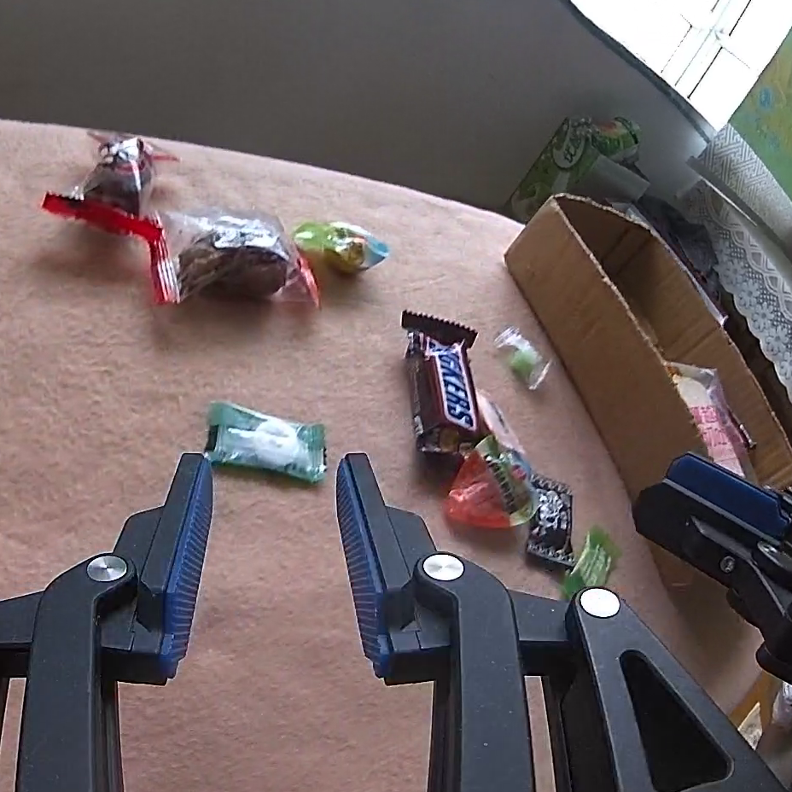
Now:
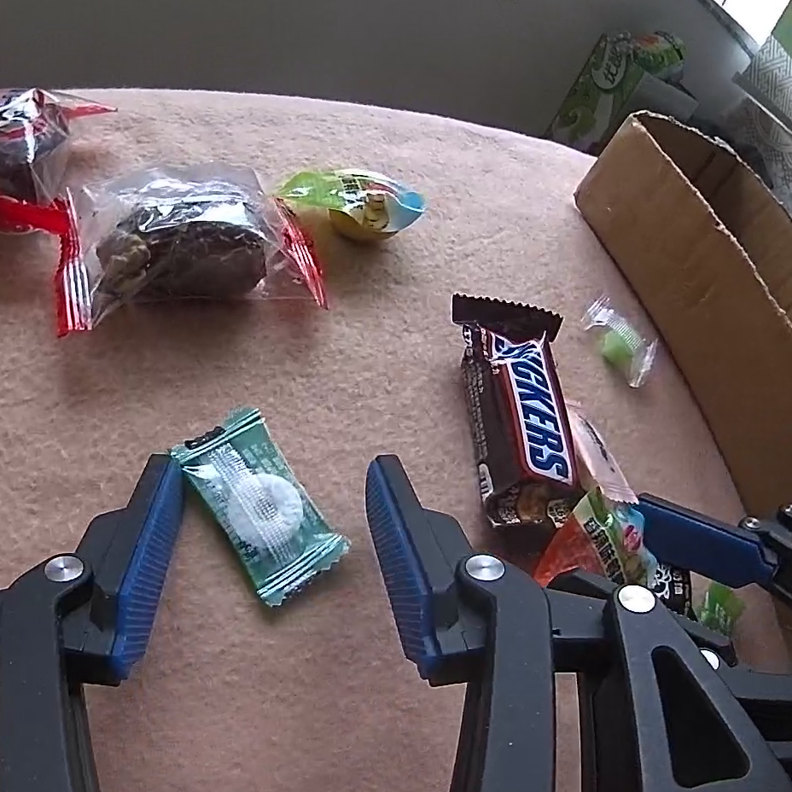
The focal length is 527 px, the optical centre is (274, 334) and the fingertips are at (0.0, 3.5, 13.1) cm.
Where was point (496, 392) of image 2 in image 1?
[427, 371]
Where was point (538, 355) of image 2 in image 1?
[457, 352]
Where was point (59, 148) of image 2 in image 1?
[150, 182]
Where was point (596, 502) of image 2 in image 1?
[493, 444]
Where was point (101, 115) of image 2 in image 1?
[170, 162]
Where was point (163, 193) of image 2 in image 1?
[227, 224]
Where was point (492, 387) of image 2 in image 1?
[424, 369]
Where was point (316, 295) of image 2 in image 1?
[315, 301]
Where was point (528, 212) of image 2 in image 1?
[465, 265]
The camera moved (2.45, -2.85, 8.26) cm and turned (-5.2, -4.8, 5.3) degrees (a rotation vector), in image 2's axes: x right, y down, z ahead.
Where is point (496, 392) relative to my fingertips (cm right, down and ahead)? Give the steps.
Same point in image 1: (427, 371)
Lens distortion: small
Corrected for the turn = (427, 371) rotated by (5.2, 4.8, -5.3) degrees = (477, 307)
Disparity in y = 307 - 392 = -85 px
Pixels from centre = 307 - 334 = -27 px
Depth = (focal length * move down - pixels from centre * move ahead) / disparity = (527 * (-2.85) - (-27) * 8.26) / (-85) = (-1501.95 - (-223.02)) / (-85) = -1278.93 / (-85) = 15.0 cm
Right of the camera ≈ 6.8 cm
Down from the camera ≈ 1.8 cm
From the fingertips = (right, down, depth) - fingertips = (6.8, 1.8, 15.0) - (0.0, 3.5, 13.1) = (6.8, -1.7, 1.9) cm
Would closing now pinch that exact spot? no
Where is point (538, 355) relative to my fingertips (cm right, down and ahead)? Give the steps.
Same point in image 1: (457, 352)
Lens distortion: noticeable, but triangulation still works here
Corrected for the turn = (457, 352) rotated by (5.2, 4.8, -5.3) degrees = (507, 284)
Disparity in y = 284 - 355 = -71 px
Pixels from centre = 284 - 334 = -50 px
Depth = (focal length * move down - pixels from centre * move ahead) / disparity = (527 * (-2.85) - (-50) * 8.26) / (-71) = (-1501.95 - (-413)) / (-71) = -1088.95 / (-71) = 15.3 cm
Right of the camera ≈ 8.4 cm
Down from the camera ≈ 0.7 cm
From the fingertips = (right, down, depth) - fingertips = (8.4, 0.7, 15.3) - (0.0, 3.5, 13.1) = (8.4, -2.8, 2.2) cm
Would closing now pinch that exact spot? no
